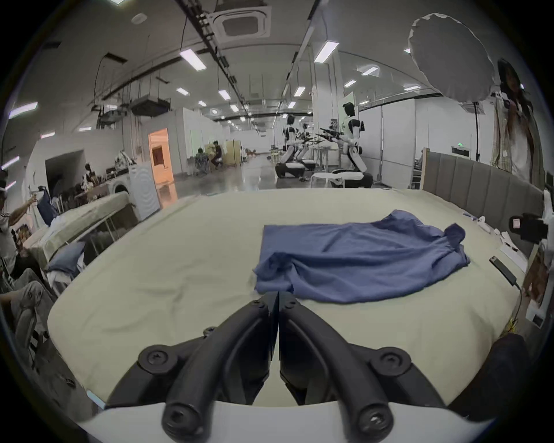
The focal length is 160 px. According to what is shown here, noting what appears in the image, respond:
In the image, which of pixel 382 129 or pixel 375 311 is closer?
pixel 375 311

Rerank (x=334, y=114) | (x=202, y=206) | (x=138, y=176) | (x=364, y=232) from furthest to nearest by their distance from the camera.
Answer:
(x=334, y=114) > (x=138, y=176) > (x=202, y=206) > (x=364, y=232)

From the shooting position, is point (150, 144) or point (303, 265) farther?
point (150, 144)

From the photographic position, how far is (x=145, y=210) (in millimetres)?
1948

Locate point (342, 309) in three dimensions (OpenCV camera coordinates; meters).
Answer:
(0.115, 0.153, 0.248)

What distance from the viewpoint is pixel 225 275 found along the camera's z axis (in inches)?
13.52

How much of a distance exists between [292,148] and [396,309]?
4006mm

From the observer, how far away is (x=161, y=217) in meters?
0.719

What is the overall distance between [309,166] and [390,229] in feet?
15.544

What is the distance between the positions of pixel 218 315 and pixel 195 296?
0.074 m

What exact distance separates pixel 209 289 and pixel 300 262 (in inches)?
7.82

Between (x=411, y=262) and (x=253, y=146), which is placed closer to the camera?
(x=411, y=262)

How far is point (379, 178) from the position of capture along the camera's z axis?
3156 millimetres

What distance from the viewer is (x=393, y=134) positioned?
2.375 meters

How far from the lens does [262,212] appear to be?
68.8 centimetres

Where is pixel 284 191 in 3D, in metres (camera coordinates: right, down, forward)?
(0.045, -0.194, 1.012)

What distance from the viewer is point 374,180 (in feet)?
10.983

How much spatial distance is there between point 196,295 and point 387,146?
3825 millimetres

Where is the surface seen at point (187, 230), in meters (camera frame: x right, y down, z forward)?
(-0.341, 0.029, 0.567)

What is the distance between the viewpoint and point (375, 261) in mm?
321

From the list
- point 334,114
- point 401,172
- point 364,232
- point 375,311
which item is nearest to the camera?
point 375,311

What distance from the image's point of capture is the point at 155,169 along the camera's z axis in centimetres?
583.8

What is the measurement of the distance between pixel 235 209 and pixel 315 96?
6447mm
